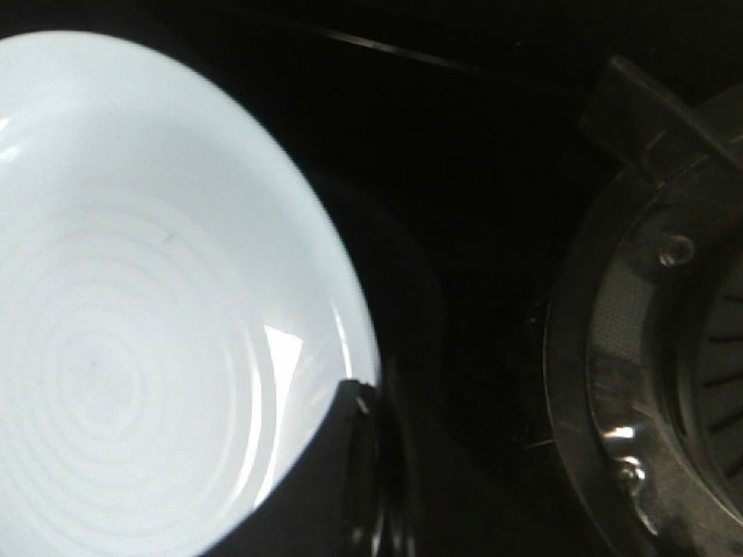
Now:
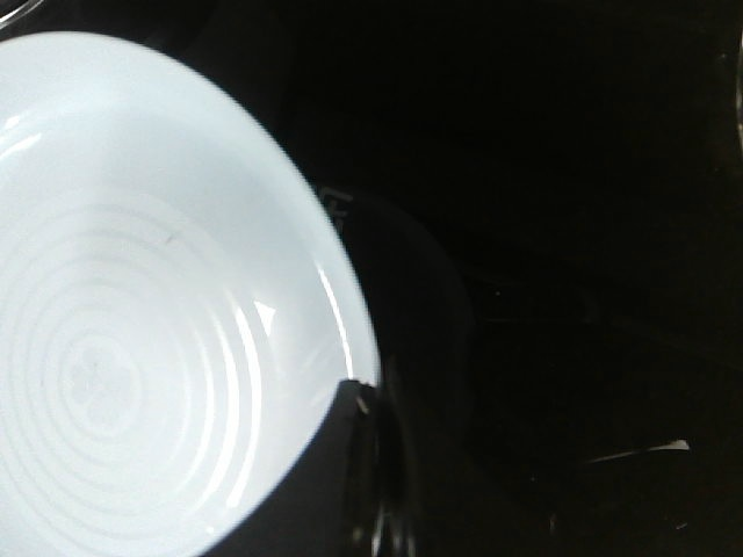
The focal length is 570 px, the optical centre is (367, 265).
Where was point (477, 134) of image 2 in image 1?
hidden
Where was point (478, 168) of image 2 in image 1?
hidden
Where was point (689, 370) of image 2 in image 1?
out of view
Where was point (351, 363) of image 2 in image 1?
moved
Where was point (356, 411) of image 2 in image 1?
on the gripper
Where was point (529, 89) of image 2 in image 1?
hidden
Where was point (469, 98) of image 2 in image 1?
hidden
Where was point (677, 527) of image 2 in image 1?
out of view
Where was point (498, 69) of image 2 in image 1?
hidden
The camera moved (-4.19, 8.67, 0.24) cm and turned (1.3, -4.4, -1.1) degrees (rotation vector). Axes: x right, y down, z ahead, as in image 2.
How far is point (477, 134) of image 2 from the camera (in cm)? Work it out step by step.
Match in image 1: hidden, so can't triangulate
Depth ≈ 19.8 cm
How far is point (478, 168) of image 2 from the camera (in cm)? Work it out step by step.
Match in image 1: hidden, so can't triangulate
Depth ≈ 19.8 cm
